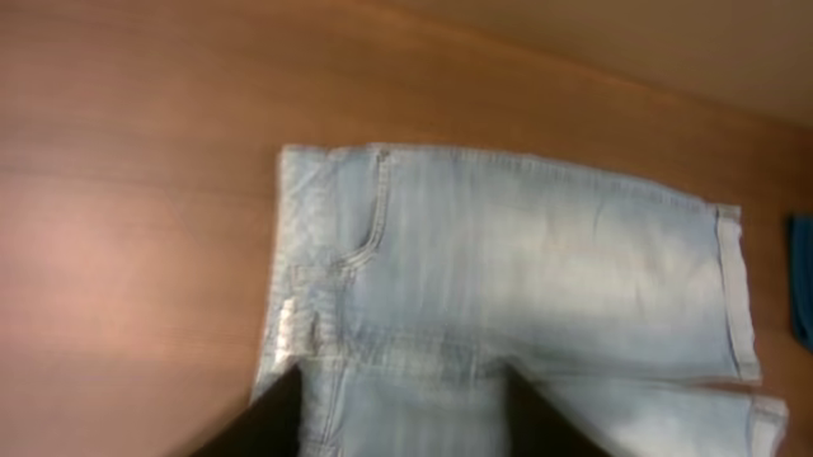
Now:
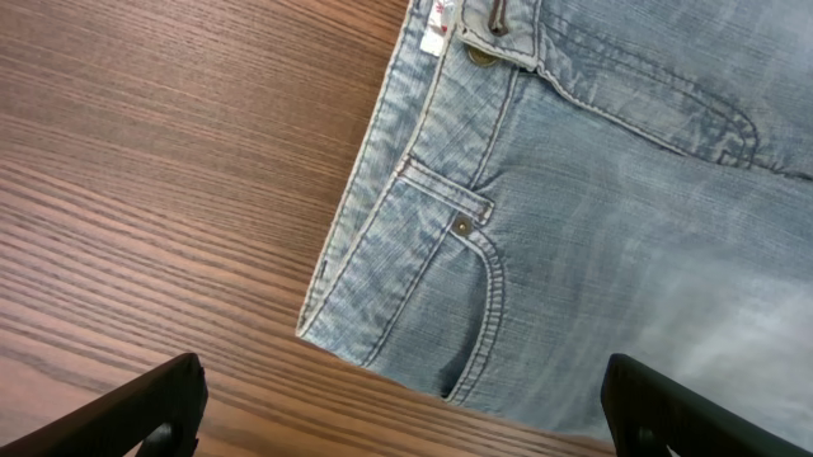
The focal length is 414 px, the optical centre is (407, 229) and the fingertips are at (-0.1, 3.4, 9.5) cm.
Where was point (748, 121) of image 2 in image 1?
[484, 345]
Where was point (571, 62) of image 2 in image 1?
[366, 346]
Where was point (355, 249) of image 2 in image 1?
out of view
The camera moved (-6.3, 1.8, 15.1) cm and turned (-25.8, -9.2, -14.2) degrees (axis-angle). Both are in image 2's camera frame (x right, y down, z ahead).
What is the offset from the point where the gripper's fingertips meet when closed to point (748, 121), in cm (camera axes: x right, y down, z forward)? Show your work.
Same point in image 1: (484, 345)
Lens distortion: small
With the camera's turn undone = (484, 345) rotated by (25.8, 9.2, 14.2) degrees = (544, 181)
Shift in x = 544 - 748 = -204 px
Pixels from centre = 544 - 407 = 137 px
Depth = (focal length × move right - pixels from centre × move ahead) / shift = (414 × (-6.3) - 137 × 15.1) / (-204) = (-2608.2 - 2068.7) / (-204) = -4676.9 / (-204) = 22.9 cm
Right of the camera ≈ 19.2 cm
Down from the camera ≈ -6.1 cm
Offset = (right, down, depth) - fingertips = (19.2, -6.1, 22.9) - (-0.1, 3.4, 9.5) = (19.3, -9.5, 13.4) cm
Would closing now pinch that exact spot? no
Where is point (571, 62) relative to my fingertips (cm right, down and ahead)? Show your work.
Same point in image 1: (366, 346)
Lens distortion: small
With the camera's turn undone = (366, 346) rotated by (25.8, 9.2, 14.2) degrees = (430, 152)
Shift in x = 430 - 571 = -141 px
Pixels from centre = 430 - 407 = 23 px
Depth = (focal length × move right - pixels from centre × move ahead) / shift = (414 × (-6.3) - 23 × 15.1) / (-141) = (-2608.2 - 347.3) / (-141) = -2955.5 / (-141) = 21.0 cm
Right of the camera ≈ 8.4 cm
Down from the camera ≈ -8.6 cm
Offset = (right, down, depth) - fingertips = (8.4, -8.6, 21.0) - (-0.1, 3.4, 9.5) = (8.5, -12.0, 11.5) cm
Would closing now pinch that exact spot? no
